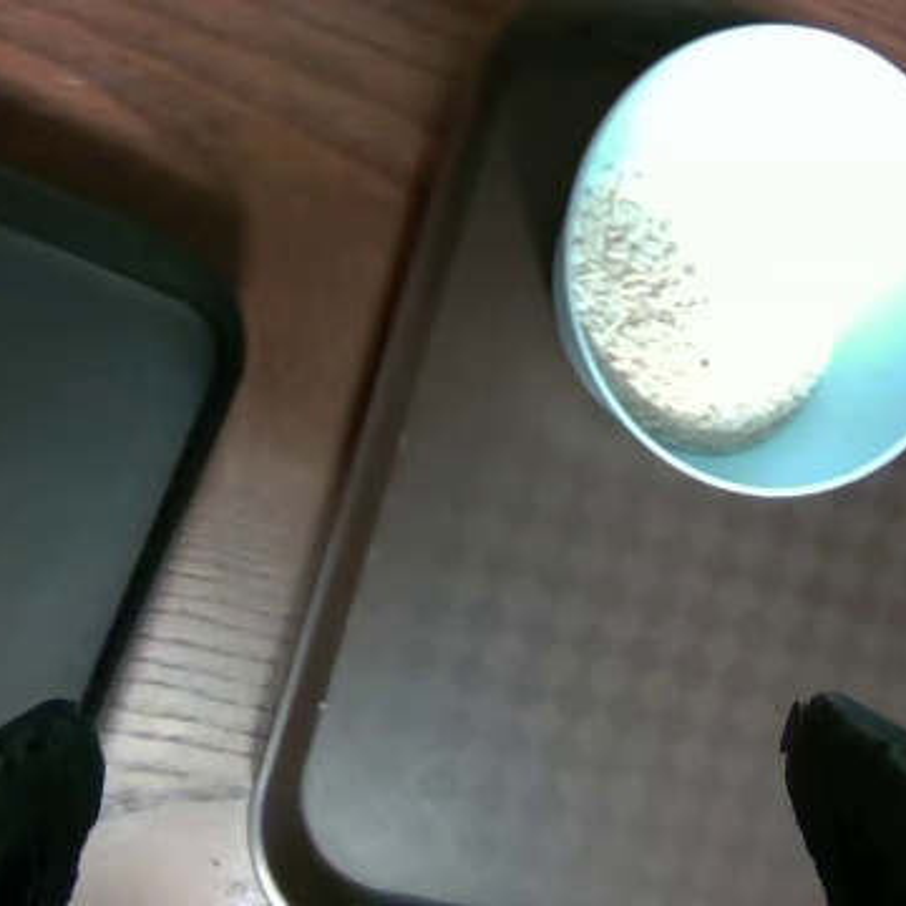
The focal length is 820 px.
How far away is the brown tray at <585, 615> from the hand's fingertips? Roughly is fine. roughly 0.17 metres
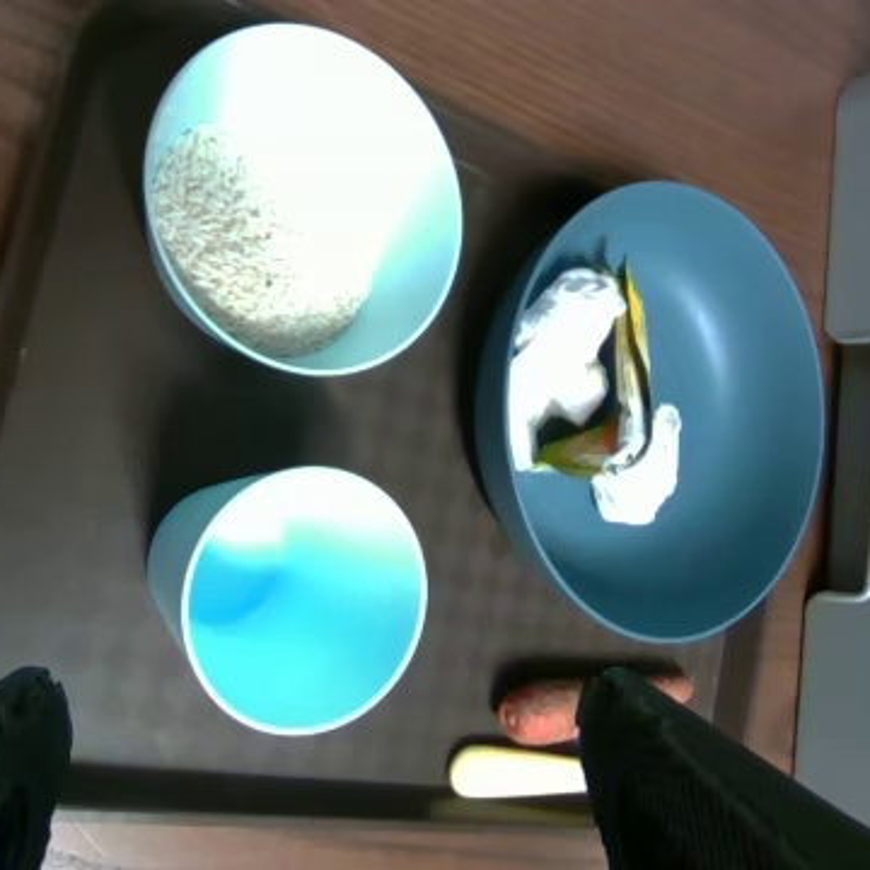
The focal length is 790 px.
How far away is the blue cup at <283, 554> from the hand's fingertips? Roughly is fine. roughly 0.21 metres
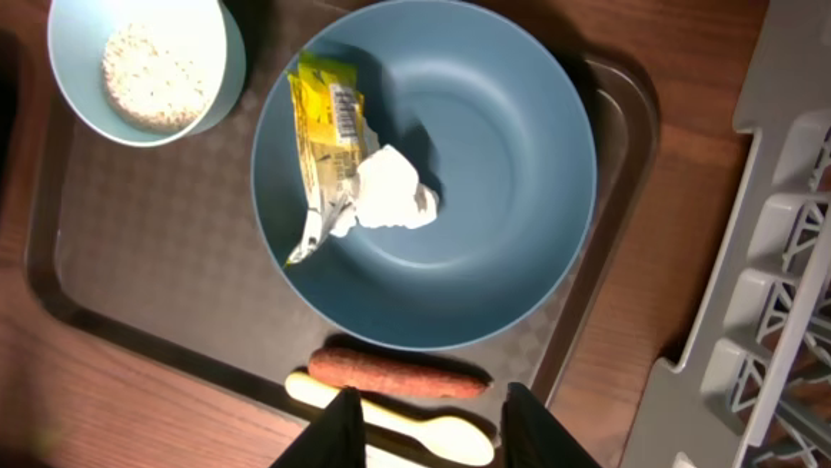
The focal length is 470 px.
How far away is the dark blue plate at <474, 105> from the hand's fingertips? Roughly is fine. roughly 0.24 metres
